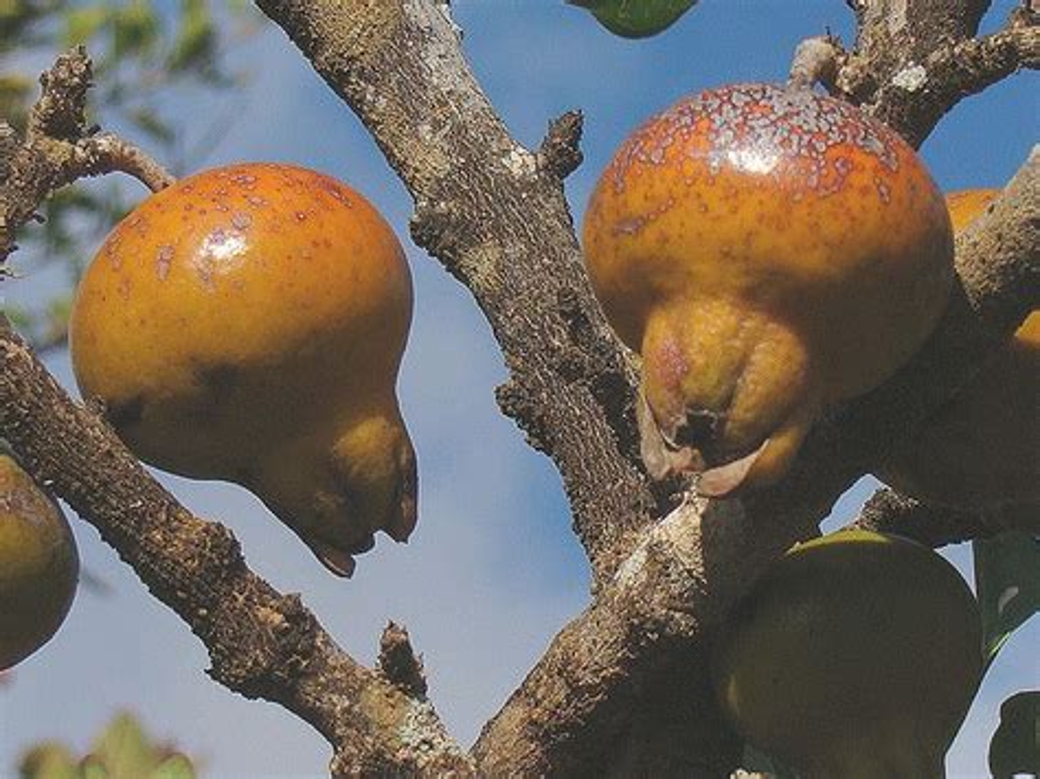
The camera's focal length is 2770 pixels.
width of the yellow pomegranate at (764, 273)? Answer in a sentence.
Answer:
The yellow pomegranate at (764, 273) measures 4.4 cm across.
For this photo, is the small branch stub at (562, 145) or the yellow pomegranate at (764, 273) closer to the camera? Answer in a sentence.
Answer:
In the comparison between the small branch stub at (562, 145) and the yellow pomegranate at (764, 273), the closer to the camera is the yellow pomegranate.
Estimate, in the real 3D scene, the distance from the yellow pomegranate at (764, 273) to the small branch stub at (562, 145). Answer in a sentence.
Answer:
The estimated distance from the small branch stub at (562, 145) to the yellow pomegranate at (764, 273) is 10.3 cm.
